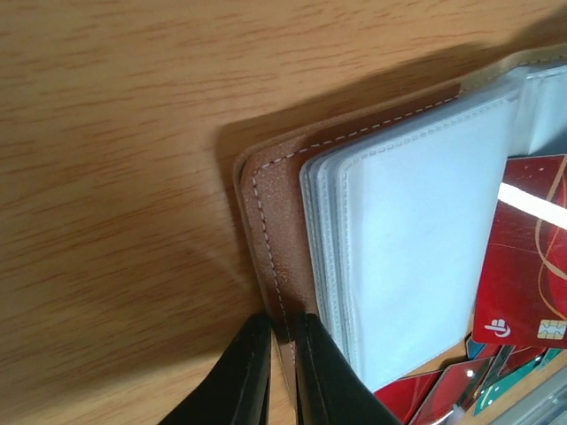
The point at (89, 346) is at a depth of 74mm.
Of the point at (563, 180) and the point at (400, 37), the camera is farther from the point at (563, 180).
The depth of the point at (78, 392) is 78mm.
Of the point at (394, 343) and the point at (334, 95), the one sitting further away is the point at (394, 343).
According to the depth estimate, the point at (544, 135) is 93mm from the camera.
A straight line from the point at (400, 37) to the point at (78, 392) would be 108mm long.
